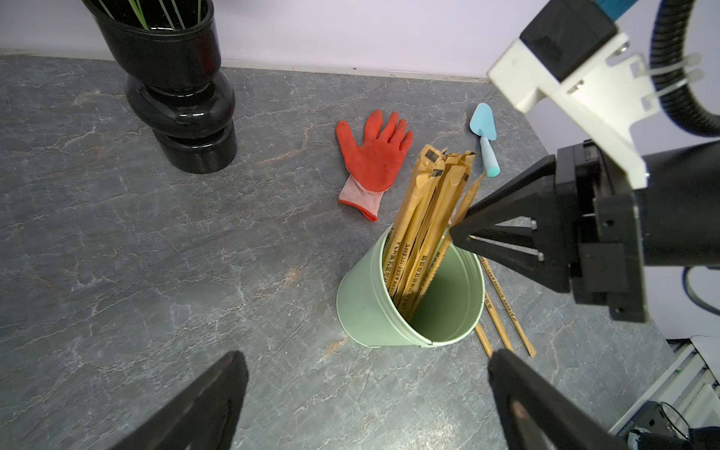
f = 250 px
Prompt: Quick one: in the image, is the straws at 424,218 right of the vase at 182,113 or left of it?
A: right
B: left
Response: A

Prompt: Which way does the straws at 424,218 have to go in the picture to reach the vase at 182,113? Up or down?
A: up
B: down
Response: A

